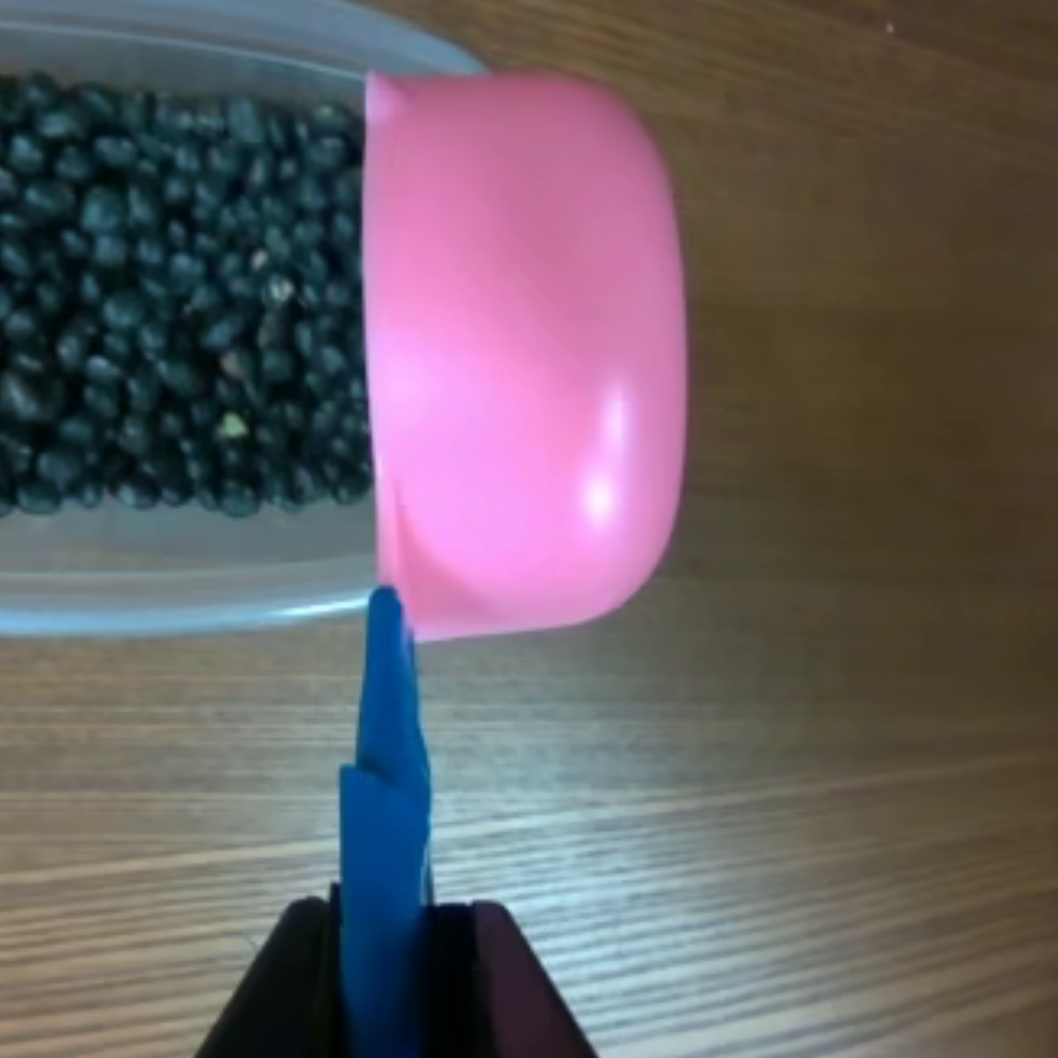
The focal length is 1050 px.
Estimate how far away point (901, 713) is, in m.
0.404
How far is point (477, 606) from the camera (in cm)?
13.1
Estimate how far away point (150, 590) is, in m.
0.218
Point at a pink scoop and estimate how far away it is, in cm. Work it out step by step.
Pixel: (525, 308)
Endpoints: (367, 359), (683, 347)
Size in pixels = sqrt((683 - 367)^2 + (359 - 347)^2) = 316 px
Real size ≈ 3.8 cm
Distance from the camera = focal length * real size / size in pixels = 1050 * 3.8 / 316 = 12.6 cm
